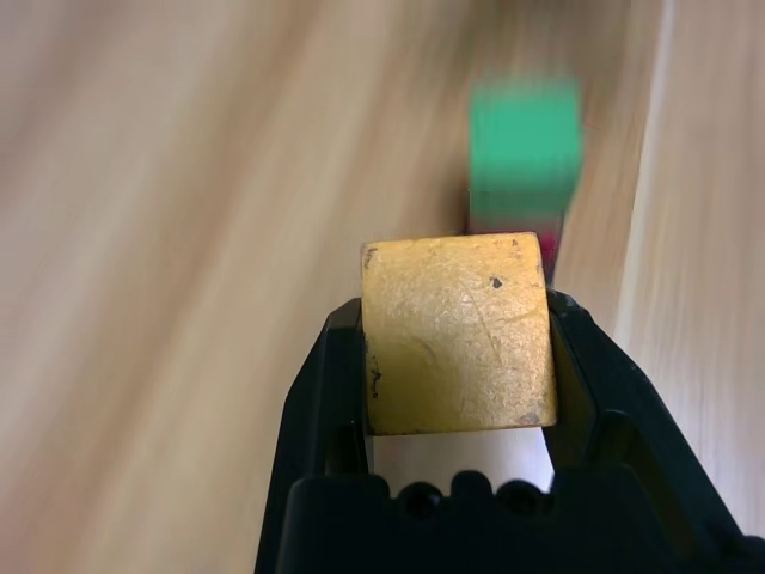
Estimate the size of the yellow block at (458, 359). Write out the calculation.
Real size ~ 4.2 cm
Edge pixels: (451, 237), (463, 431)
Size in the image = sqrt((463 - 451)**2 + (431 - 237)**2) = 194 px
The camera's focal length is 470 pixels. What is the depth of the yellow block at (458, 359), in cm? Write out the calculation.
Depth = focal length * real size / size in the image = 470 * 4.2 / 194 = 10.2 cm
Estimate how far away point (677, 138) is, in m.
0.25
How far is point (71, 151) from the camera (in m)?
0.30
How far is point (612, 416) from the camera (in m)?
0.08
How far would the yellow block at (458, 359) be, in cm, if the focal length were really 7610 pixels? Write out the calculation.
Depth = focal length * real size / size in the image = 7610 * 4.2 / 194 = 164.8 cm
